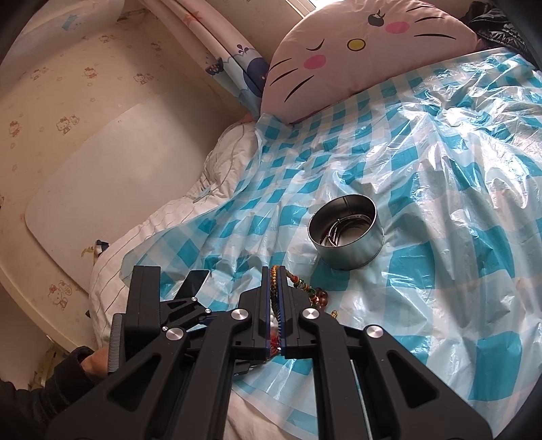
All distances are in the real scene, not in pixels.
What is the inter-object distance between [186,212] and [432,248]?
66.3 centimetres

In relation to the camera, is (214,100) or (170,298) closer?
(170,298)

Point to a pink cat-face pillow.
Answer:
(366,51)

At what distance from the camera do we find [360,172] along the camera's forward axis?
1.193 feet

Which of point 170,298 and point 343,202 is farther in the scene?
point 170,298

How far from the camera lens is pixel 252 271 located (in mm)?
375

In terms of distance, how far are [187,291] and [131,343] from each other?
1.133 feet

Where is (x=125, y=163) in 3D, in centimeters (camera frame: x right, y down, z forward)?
(-65.0, -25.6, 75.6)

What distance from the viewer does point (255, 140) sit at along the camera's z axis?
2.845ft

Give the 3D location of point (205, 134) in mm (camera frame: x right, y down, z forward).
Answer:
(-369, -496, 1092)

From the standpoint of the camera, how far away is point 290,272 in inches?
12.09

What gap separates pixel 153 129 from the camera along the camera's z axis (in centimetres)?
87.4

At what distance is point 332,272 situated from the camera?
0.266m

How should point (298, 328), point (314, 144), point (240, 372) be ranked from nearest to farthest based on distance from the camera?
point (298, 328) → point (240, 372) → point (314, 144)

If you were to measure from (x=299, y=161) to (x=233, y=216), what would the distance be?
273mm

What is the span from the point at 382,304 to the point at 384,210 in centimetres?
14.3

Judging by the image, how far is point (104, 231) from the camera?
656 mm

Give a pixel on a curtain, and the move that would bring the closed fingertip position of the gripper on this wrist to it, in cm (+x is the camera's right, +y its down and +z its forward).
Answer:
(237, 74), offset (-15.6, -74.9, 70.5)

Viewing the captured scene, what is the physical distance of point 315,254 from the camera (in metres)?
0.311

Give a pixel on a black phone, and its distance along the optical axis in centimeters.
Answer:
(195, 281), 45.8 centimeters
